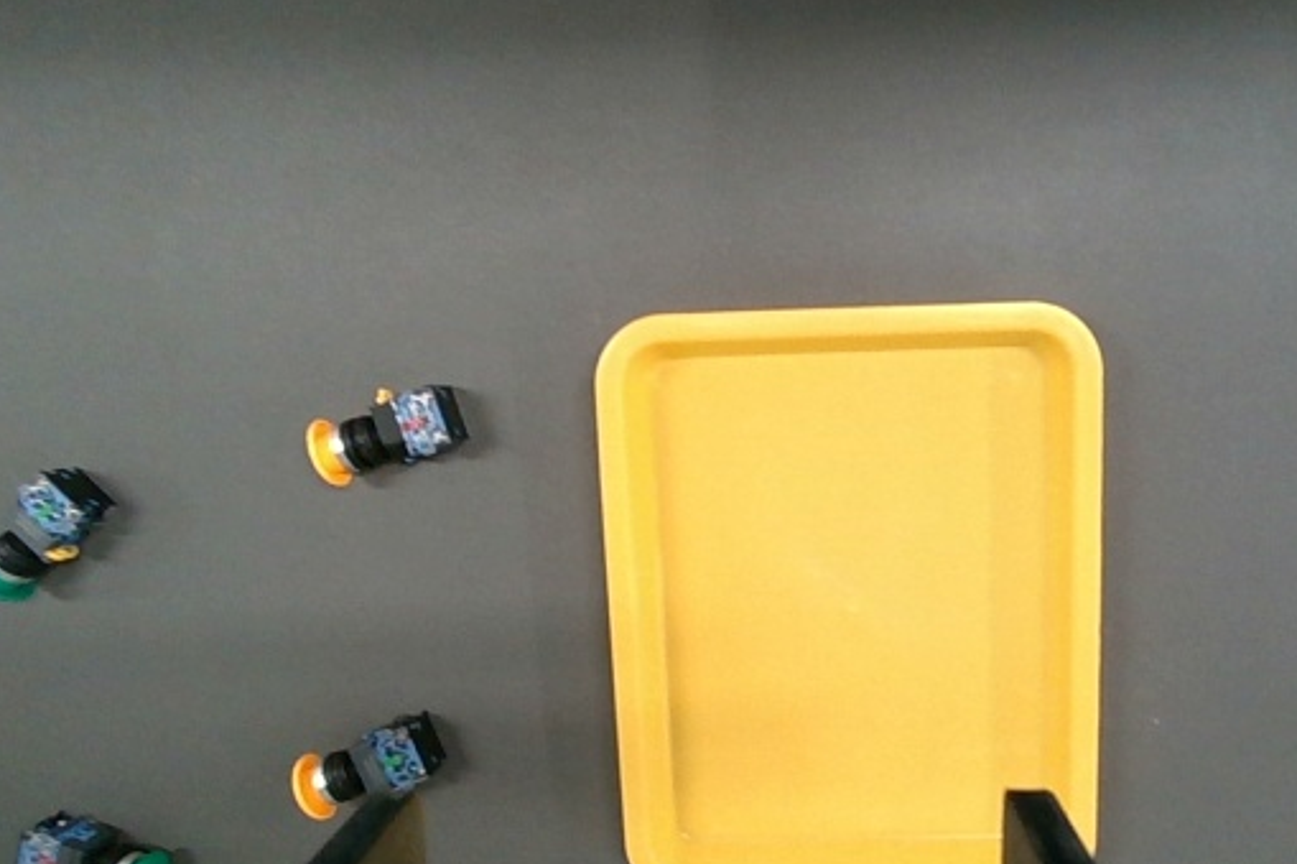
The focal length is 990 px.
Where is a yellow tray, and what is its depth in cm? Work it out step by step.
Position in the image: (857, 493)
Edges: (610, 602), (1096, 602)
Span in the image = 1096 - 610 = 486 px
Real span: about 26.3 cm
Depth = focal length * real span / span in the image = 990 * 26.3 / 486 = 53.6 cm
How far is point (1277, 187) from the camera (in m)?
0.517
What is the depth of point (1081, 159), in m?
0.521
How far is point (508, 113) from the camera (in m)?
0.537
